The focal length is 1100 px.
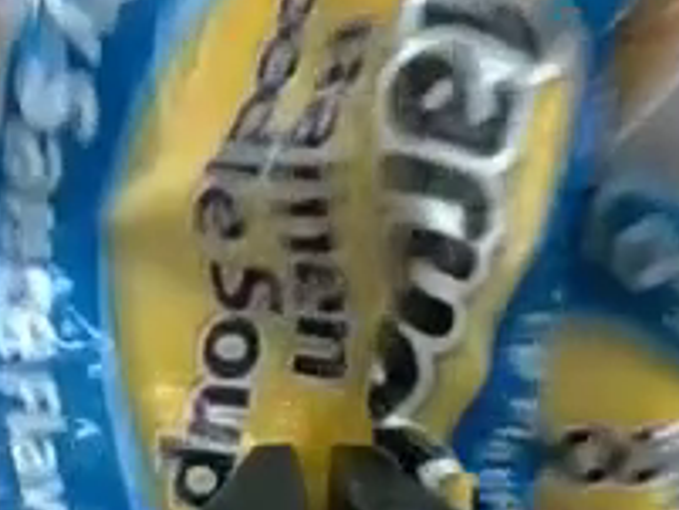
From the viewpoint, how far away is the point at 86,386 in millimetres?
113

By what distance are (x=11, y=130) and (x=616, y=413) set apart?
70 mm

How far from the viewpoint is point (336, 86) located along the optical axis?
112 mm

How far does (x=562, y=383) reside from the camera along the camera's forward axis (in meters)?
0.113

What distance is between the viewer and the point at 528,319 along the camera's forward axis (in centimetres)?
11.2

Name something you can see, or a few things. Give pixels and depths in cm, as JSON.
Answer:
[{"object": "blue-and-yellow packet", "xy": [173, 292], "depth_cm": 11.5}]

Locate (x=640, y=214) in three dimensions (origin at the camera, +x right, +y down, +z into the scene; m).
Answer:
(0.030, -0.004, 0.114)

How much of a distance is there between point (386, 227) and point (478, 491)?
0.027 metres

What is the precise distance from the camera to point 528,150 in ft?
0.368

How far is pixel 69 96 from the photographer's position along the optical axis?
118 mm

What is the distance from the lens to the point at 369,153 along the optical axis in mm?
110

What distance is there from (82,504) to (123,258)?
2.6 cm

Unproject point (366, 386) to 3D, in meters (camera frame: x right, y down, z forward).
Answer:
(0.002, 0.013, 0.109)

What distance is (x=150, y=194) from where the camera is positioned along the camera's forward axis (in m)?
0.117
